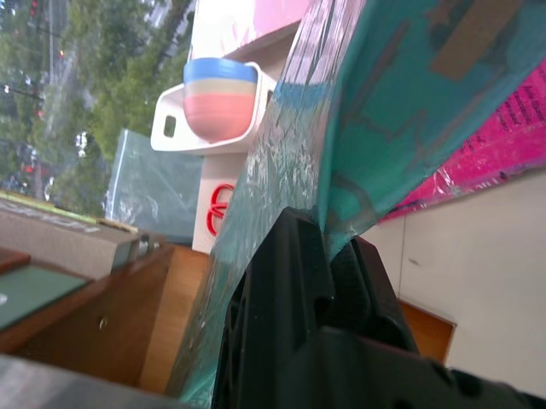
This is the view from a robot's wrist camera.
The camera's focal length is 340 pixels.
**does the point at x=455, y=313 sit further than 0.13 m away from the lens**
yes

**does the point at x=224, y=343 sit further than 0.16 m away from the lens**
no

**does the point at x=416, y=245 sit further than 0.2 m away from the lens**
yes

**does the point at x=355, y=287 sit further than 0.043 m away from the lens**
yes

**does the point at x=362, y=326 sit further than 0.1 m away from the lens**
no

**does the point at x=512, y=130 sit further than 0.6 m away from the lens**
no

